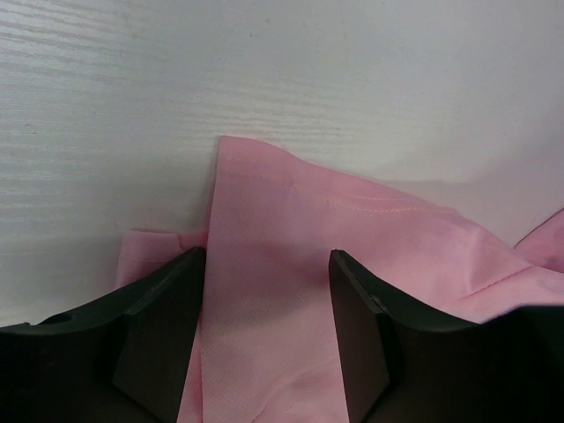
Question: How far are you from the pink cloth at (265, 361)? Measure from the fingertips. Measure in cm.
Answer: ~5.4 cm

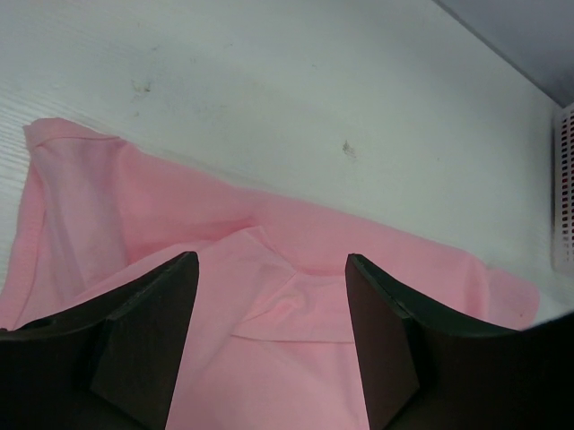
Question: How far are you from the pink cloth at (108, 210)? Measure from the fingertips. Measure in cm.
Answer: ~14.5 cm

